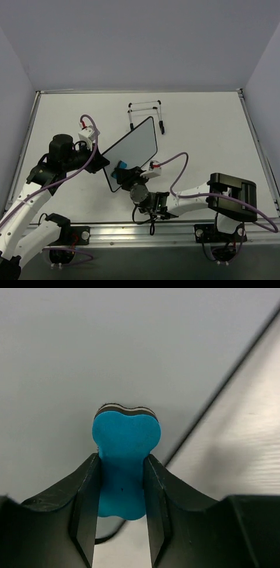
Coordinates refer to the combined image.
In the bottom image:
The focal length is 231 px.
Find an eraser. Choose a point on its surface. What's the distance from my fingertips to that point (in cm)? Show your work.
Where the fingertips would meet: at (118, 456), depth ≈ 14.9 cm
Eraser: at (124, 457), depth ≈ 13.8 cm
Forward = object depth - fingertip depth = 13.8 - 14.9 = -1.1 cm
Right of the fingertips ≈ 0.4 cm
Down from the fingertips ≈ -0.1 cm
Distance = √(forward² + right² + down²) = √((-1.1)² + 0.4² + (-0.1)²) = 1.2 cm
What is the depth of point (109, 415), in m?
0.132
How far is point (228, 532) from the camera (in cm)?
3.5
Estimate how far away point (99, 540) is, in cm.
23.9
